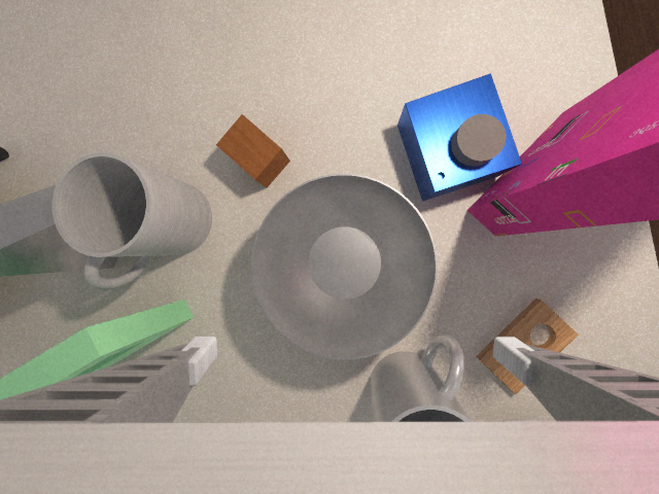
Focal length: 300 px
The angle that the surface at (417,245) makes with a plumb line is 23°.
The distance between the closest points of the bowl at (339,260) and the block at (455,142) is 29 mm.
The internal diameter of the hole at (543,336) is 23 mm.
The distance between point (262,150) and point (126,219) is 156 mm.
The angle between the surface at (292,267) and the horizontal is 46°.
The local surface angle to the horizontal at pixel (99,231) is 90°.
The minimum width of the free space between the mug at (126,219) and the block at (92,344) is 34 mm.
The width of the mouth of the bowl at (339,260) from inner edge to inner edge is 147 mm.
